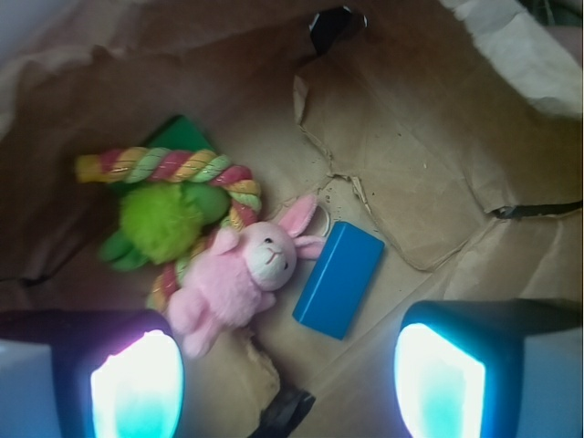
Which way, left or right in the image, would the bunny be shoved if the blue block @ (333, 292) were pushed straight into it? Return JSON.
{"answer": "left"}
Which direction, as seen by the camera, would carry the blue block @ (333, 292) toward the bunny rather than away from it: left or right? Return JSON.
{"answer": "left"}
